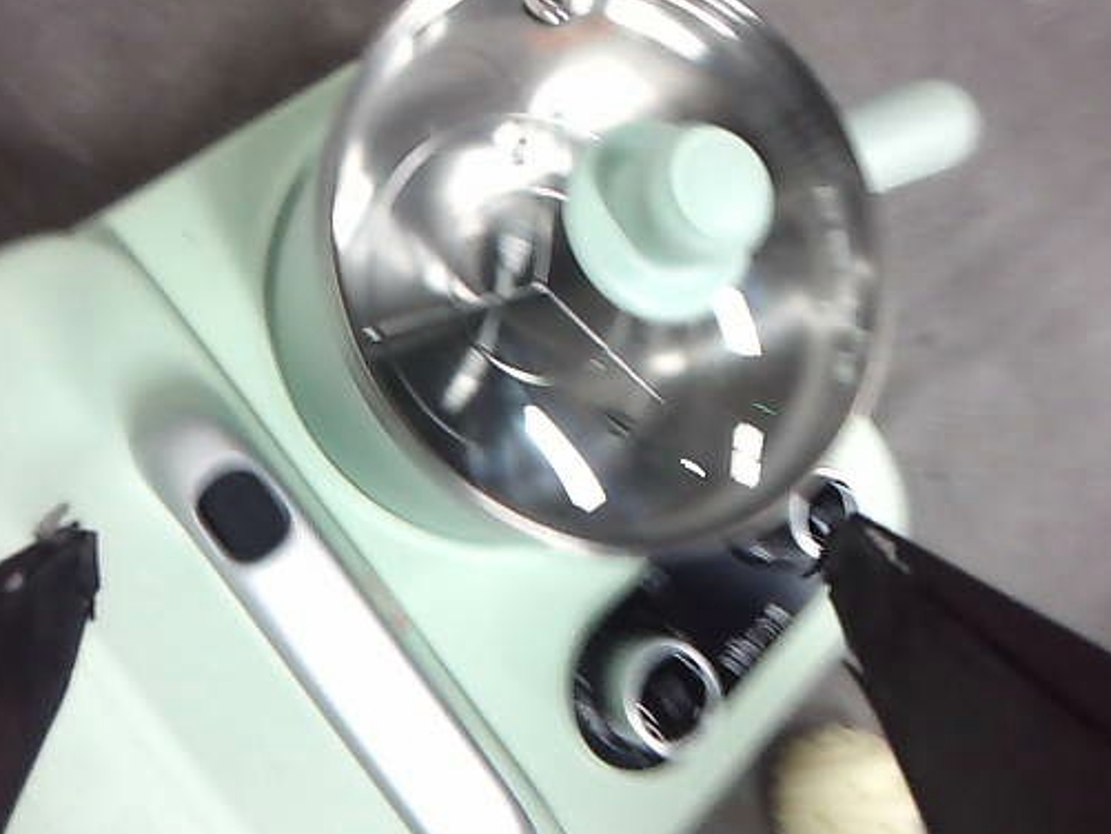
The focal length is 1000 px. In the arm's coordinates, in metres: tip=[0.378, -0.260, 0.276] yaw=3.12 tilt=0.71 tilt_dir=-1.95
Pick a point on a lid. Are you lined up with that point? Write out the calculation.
Lid: pixel (597, 231)
Spot straight below the gripper: (323, 585)
Offset right in the picture ≈ 0.053 m
Offset up in the picture ≈ 0.077 m
Picture right, in the arm's axes = (cos(yaw), sin(yaw)) = (cos(3.12), sin(3.12)) = (-1.000, 0.022)
Picture up, in the arm's axes = (-sin(yaw), cos(yaw)) = (-0.022, -1.000)
Move = offset right · picture right + offset up · picture up = 0.053 · (-1.000, 0.022) + 0.077 · (-0.022, -1.000) = (-0.055, -0.076) m
New position = tip + move = (0.378, -0.260) + (-0.055, -0.076) = (0.323, -0.336) m
Distance to move = √((-0.055)² + (-0.076)²) = 0.094 m
Lined up (within 0.02 m)? 0.094 ≥ 0.02, so no
